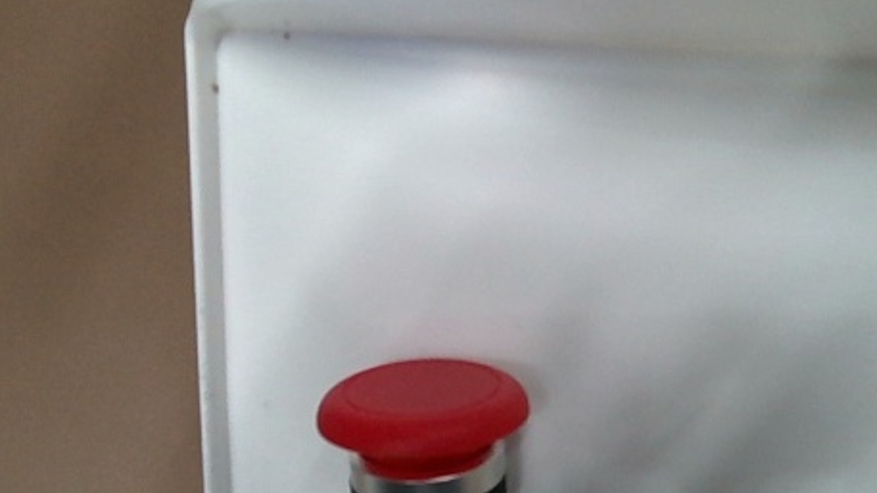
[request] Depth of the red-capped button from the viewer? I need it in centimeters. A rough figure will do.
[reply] The depth is 13 cm.
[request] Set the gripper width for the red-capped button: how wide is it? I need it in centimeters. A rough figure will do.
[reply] My estimate is 4 cm.
